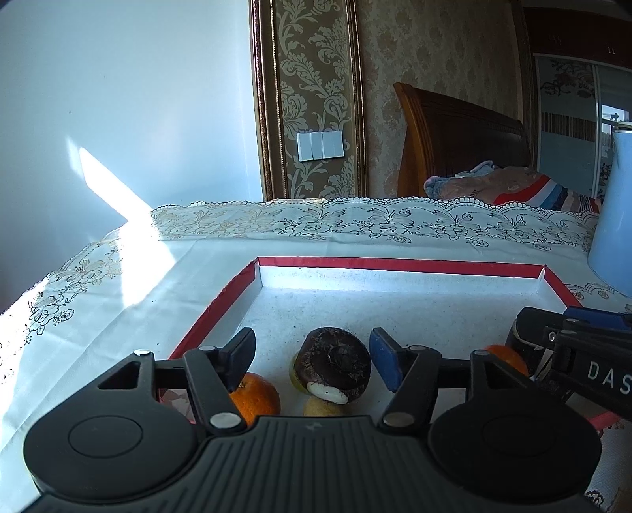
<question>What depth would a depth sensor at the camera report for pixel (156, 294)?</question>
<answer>30.8 cm.</answer>
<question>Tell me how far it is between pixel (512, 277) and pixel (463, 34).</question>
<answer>183.5 cm.</answer>
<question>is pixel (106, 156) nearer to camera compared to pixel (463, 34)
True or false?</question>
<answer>True.</answer>
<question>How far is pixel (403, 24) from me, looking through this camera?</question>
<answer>96.3 cm.</answer>
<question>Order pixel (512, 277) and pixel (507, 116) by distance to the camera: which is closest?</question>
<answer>Pixel (512, 277).</answer>
